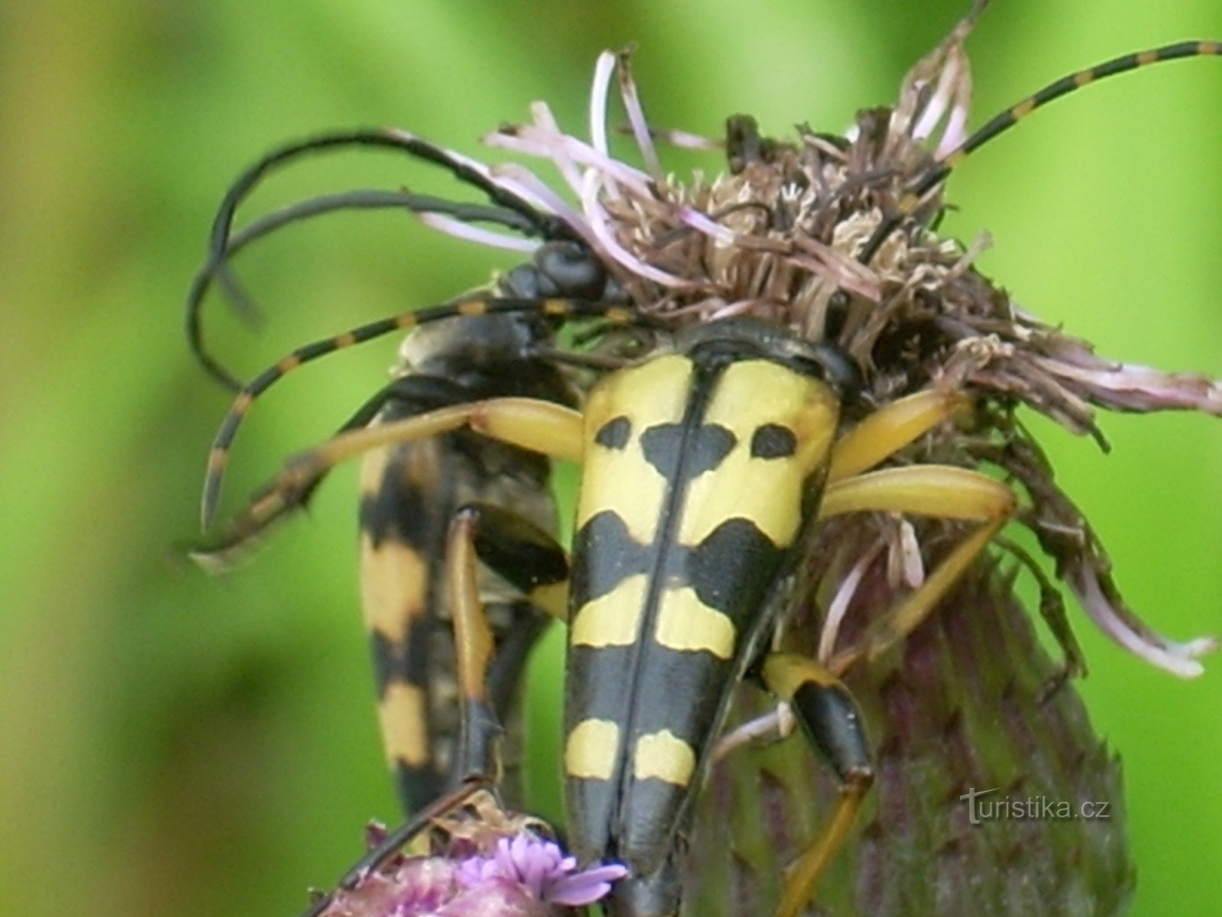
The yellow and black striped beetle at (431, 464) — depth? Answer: 0.063 m.
